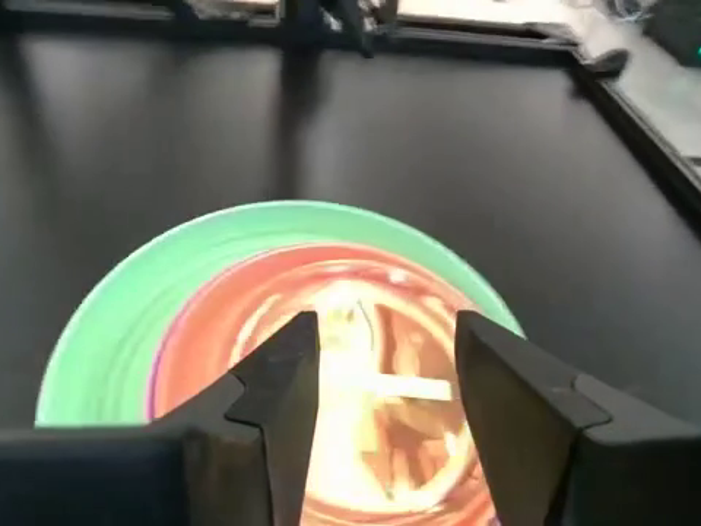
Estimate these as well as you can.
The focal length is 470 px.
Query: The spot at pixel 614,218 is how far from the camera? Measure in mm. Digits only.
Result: 436
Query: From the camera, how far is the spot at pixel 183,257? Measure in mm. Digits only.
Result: 289
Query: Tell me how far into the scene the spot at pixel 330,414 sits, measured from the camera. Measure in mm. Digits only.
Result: 244
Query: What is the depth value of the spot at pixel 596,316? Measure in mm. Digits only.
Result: 354
